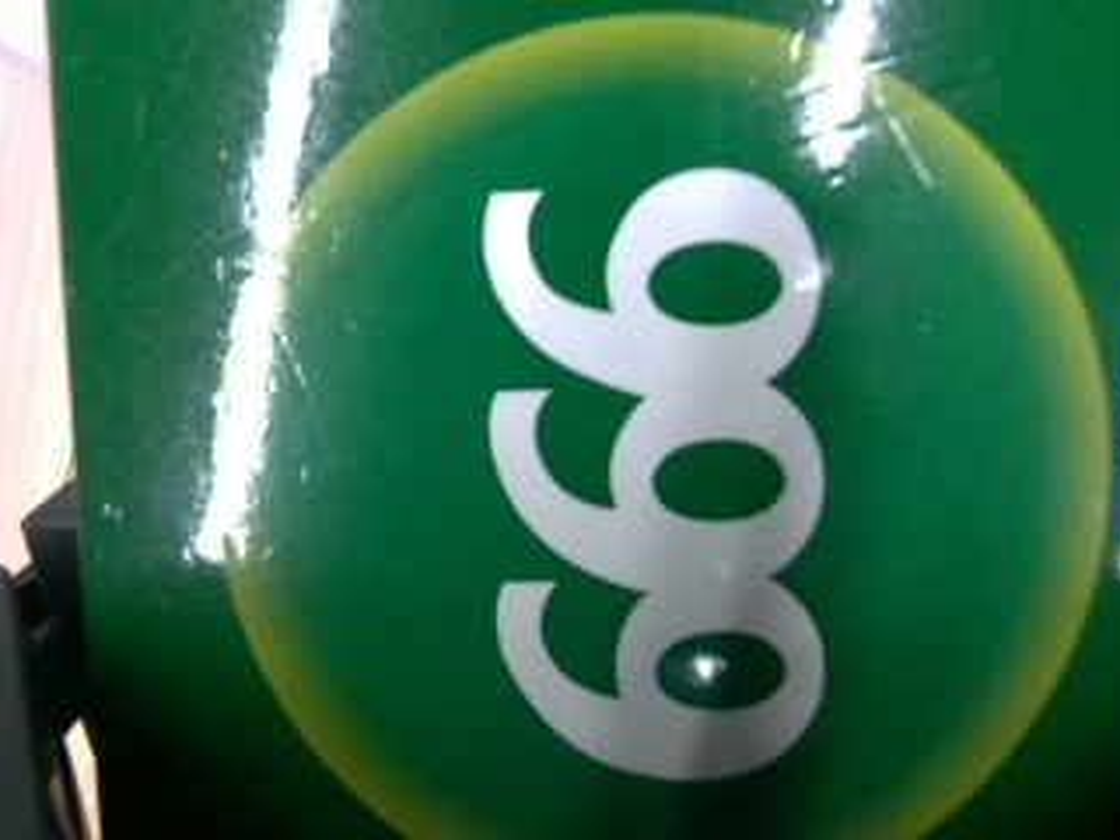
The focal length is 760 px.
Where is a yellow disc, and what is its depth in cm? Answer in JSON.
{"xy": [666, 435], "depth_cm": 6.3}
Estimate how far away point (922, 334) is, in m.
0.06
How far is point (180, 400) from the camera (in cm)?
6.5
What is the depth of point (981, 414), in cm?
6.2
